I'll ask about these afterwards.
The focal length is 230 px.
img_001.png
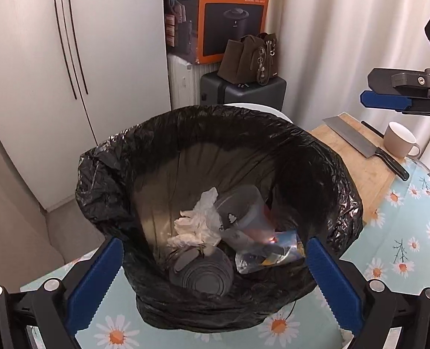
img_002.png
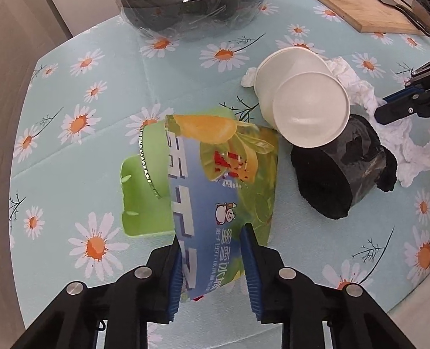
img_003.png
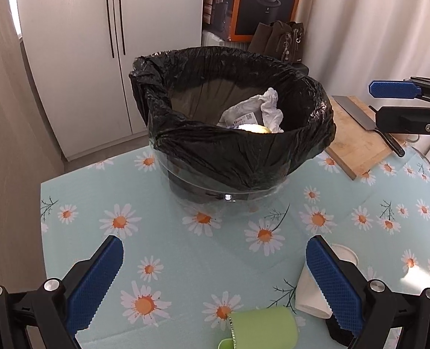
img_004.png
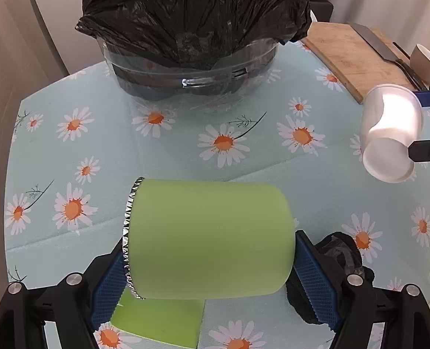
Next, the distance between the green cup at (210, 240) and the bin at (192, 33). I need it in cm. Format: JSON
{"result_cm": 15.7}
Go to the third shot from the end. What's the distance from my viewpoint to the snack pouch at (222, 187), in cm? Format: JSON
{"result_cm": 11.6}
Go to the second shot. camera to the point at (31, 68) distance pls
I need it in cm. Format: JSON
{"result_cm": 57.7}
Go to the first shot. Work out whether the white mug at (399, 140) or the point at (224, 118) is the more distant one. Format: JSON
{"result": "white mug at (399, 140)"}
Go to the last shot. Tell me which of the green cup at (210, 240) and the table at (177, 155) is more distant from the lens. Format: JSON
{"result": "table"}
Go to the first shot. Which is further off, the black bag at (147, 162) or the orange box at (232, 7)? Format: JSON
{"result": "orange box"}
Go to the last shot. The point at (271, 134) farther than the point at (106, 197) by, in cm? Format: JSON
{"result_cm": 4.0}
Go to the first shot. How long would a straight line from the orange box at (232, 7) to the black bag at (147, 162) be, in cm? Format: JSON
{"result_cm": 97.2}
